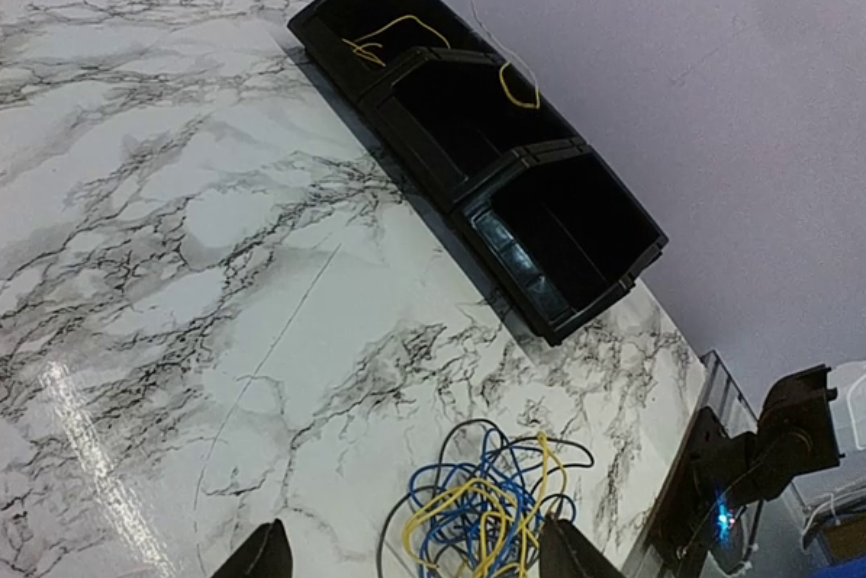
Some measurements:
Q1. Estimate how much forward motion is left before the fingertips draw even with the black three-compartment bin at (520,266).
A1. 25.1 centimetres

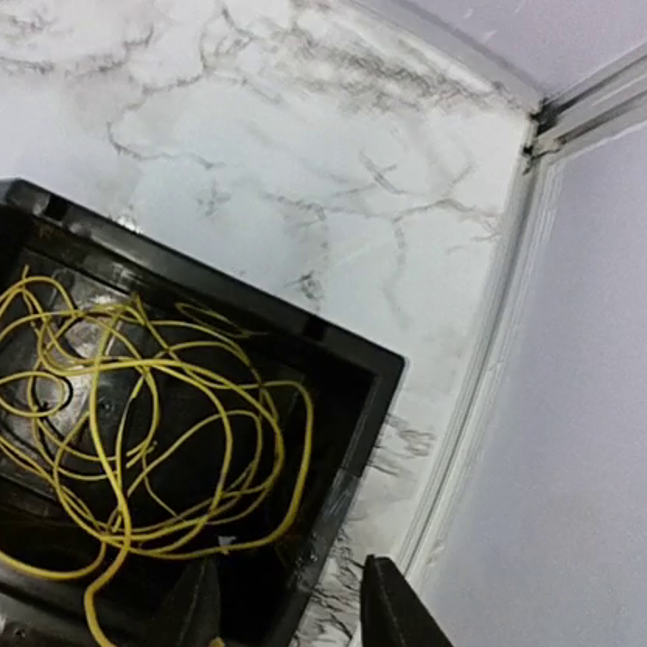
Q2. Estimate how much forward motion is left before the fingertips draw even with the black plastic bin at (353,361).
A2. 8.6 centimetres

